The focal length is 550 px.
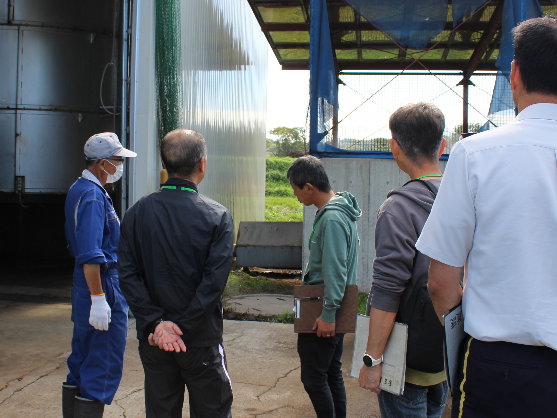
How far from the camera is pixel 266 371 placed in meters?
4.62

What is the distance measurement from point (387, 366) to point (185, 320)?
856 millimetres

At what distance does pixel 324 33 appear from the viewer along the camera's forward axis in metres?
7.34

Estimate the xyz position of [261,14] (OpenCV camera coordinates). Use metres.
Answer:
(-0.31, -3.55, 9.94)

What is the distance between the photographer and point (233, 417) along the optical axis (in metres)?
3.69

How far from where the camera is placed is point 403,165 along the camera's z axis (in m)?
2.24

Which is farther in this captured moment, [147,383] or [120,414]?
[120,414]

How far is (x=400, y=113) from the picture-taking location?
7.22 ft

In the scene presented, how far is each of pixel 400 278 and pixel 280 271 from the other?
8.88 metres

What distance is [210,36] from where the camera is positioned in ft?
31.0

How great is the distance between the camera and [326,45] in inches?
288

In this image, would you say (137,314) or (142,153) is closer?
(137,314)

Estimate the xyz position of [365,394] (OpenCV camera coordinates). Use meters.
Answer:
(0.66, 1.41, 4.26)

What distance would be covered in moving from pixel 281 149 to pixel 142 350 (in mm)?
57751

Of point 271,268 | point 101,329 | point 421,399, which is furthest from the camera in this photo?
point 271,268

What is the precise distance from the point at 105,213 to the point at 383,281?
5.85 ft

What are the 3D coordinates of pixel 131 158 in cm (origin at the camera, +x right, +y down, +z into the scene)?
(-173, -59, 633)

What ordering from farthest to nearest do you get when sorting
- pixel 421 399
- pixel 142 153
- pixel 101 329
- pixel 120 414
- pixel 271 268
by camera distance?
1. pixel 271 268
2. pixel 142 153
3. pixel 120 414
4. pixel 101 329
5. pixel 421 399

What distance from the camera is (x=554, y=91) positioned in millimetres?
1599

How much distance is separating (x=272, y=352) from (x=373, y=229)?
2.78 meters

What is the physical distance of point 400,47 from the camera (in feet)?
24.3

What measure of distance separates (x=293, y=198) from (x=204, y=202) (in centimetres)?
3096
